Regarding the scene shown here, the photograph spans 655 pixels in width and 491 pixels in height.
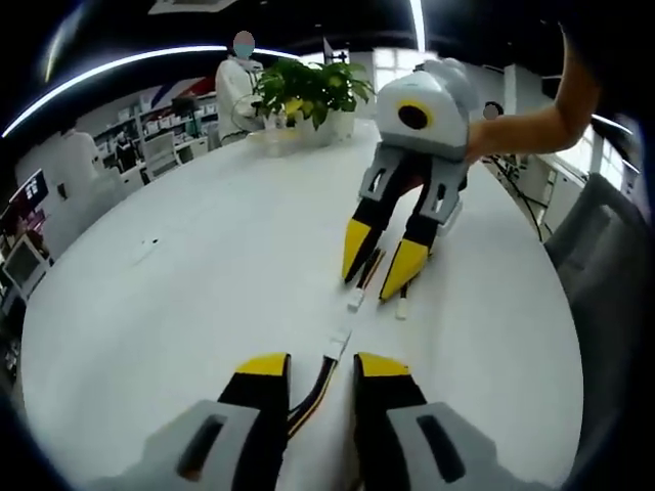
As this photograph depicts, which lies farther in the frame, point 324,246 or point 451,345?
point 324,246

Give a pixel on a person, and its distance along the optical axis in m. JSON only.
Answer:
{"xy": [237, 87], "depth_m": 1.092}

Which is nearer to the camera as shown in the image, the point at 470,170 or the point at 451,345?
the point at 451,345

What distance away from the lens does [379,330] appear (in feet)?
0.499

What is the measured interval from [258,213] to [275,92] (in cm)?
48.0

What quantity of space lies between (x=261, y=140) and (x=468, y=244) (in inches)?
24.63

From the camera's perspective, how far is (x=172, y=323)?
0.159 metres

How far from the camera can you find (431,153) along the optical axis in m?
0.160

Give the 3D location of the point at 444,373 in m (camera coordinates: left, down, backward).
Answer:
(-0.083, 0.084, -0.117)

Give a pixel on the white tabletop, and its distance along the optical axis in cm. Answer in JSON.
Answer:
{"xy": [184, 306], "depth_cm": 17.6}

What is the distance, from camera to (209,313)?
0.558ft

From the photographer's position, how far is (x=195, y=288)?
0.636ft

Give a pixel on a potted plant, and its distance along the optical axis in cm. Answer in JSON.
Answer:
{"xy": [308, 93], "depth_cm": 48.4}

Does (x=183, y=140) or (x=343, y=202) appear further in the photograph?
(x=183, y=140)

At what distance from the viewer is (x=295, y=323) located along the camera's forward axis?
0.162 metres

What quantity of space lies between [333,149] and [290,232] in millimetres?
452

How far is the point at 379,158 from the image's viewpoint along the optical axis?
0.183m

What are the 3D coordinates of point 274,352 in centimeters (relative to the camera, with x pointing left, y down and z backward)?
(3.7, 7.2, -14.3)

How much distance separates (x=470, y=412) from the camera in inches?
3.50

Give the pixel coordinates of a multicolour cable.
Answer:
(313, 393)

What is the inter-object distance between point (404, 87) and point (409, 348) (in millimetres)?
192
